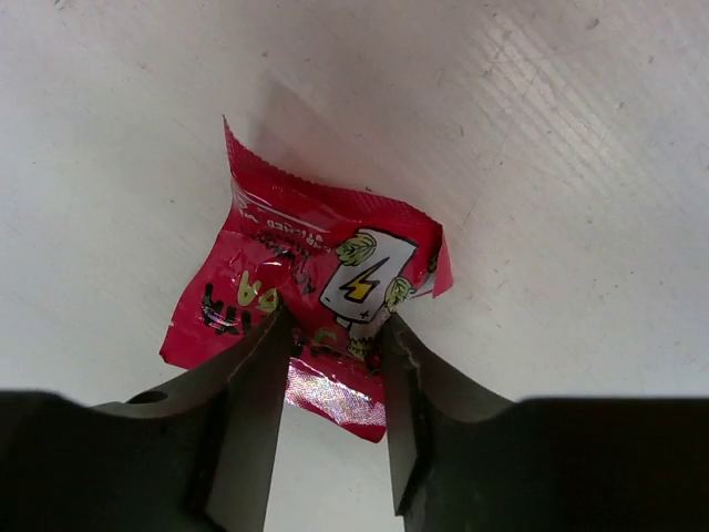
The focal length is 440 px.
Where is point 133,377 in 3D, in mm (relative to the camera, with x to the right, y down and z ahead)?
(-92, 44, 180)

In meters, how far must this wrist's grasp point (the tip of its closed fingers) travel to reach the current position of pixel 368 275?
0.03

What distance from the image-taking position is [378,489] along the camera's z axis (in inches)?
7.45

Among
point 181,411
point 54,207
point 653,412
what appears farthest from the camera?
point 54,207

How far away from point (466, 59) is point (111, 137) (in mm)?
107

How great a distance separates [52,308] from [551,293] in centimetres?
18.3

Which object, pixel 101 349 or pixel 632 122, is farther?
pixel 101 349

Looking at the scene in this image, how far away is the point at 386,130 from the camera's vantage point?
11.9 centimetres

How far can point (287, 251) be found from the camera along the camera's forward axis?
0.434ft

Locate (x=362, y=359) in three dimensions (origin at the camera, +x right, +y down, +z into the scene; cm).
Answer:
(0.3, 2.8, 14.1)

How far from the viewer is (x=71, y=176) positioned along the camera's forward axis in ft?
0.46

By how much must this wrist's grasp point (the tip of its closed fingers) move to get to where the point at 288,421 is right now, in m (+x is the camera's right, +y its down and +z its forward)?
(-0.021, 0.045, 0.028)

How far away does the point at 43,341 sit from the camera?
0.584 ft

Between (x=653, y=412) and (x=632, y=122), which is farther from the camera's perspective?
(x=632, y=122)

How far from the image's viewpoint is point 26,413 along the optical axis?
0.109 ft

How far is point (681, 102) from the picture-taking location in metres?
0.11

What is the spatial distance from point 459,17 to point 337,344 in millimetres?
98

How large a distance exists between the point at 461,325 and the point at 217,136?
0.318 feet

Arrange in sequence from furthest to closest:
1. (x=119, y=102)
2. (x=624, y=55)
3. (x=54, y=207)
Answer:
(x=54, y=207) → (x=119, y=102) → (x=624, y=55)

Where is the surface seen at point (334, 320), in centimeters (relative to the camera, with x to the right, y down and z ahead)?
(-0.7, 1.5, 13.6)

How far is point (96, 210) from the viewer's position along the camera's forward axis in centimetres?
14.5

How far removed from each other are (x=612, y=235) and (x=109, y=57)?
0.15m

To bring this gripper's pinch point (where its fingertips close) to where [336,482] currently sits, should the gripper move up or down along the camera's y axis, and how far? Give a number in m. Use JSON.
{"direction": "down", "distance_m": 0.076}

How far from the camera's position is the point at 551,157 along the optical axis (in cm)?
11.6

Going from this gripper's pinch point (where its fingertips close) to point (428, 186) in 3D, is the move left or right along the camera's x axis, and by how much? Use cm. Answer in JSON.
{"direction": "right", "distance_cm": 2.7}

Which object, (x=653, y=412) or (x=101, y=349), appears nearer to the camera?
(x=653, y=412)

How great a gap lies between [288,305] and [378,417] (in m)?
0.05
